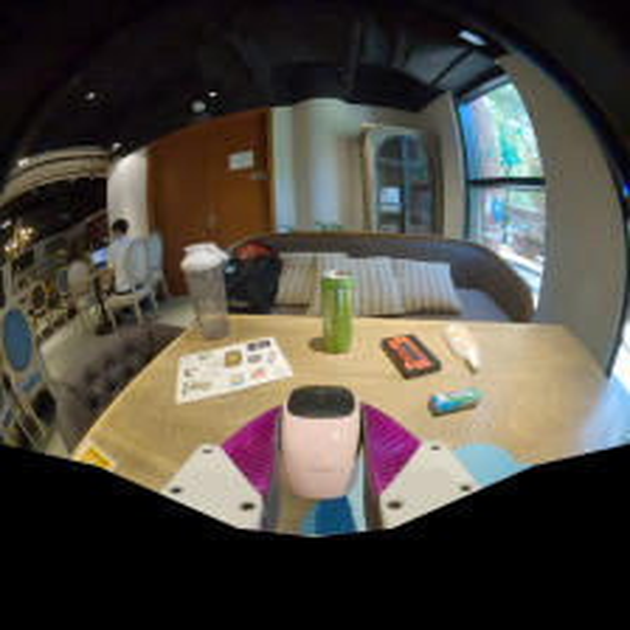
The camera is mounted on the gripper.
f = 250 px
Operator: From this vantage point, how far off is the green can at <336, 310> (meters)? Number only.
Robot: 0.440
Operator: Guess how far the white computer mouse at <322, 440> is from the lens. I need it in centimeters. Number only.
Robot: 11.3
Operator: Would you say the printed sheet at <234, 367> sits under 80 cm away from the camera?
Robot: Yes.
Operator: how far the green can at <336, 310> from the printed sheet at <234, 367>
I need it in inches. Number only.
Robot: 8.6
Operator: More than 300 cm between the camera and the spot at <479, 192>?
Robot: No.
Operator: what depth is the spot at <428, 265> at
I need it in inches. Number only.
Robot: 50.1
